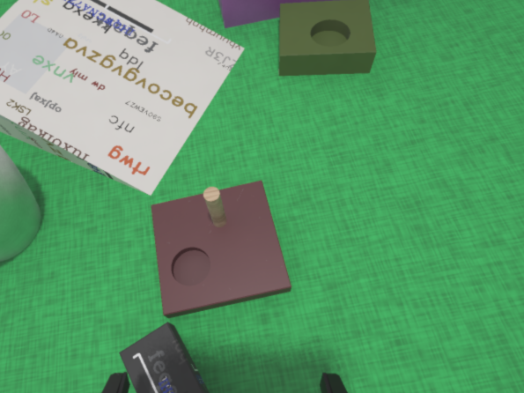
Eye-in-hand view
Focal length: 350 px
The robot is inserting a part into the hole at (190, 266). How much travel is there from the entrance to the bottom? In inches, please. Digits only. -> 0.2
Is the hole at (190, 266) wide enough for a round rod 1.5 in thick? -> nope
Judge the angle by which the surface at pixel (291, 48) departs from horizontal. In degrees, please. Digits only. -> 0
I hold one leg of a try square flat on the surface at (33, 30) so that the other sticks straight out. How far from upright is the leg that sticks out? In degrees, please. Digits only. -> 17
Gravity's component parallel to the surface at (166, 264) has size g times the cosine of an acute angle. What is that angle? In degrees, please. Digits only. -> 90
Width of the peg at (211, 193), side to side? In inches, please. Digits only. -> 0.3
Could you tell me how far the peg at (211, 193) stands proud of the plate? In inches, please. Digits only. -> 1.3
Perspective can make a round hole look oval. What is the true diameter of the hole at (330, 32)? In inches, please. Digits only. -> 1.1
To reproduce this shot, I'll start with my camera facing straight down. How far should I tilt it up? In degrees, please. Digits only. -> 28
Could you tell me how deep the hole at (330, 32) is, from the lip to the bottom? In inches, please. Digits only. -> 0.3
